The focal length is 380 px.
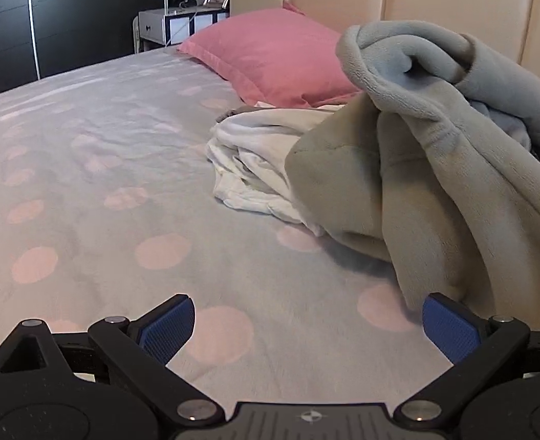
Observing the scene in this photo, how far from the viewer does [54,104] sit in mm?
967

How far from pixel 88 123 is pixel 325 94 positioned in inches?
22.54

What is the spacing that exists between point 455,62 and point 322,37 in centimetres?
73.5

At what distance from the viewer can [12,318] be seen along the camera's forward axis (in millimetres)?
368

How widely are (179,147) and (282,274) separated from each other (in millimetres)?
381

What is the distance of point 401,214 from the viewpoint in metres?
0.363

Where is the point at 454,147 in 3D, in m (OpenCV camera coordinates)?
(0.163, -0.064, 0.307)

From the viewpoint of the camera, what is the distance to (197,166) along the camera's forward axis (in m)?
0.646

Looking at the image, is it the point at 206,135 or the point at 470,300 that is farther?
the point at 206,135

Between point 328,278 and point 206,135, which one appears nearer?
point 328,278

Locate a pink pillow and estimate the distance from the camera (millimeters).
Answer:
(267, 55), 952 millimeters

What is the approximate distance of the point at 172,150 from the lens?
0.700 m

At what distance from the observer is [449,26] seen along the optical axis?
2.917ft

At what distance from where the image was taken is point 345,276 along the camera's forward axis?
16.93 inches

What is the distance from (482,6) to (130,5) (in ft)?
7.011

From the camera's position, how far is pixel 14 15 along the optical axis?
1656 mm

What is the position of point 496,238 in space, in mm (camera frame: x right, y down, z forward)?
(200, 18, 296)

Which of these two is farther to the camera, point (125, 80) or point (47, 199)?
point (125, 80)
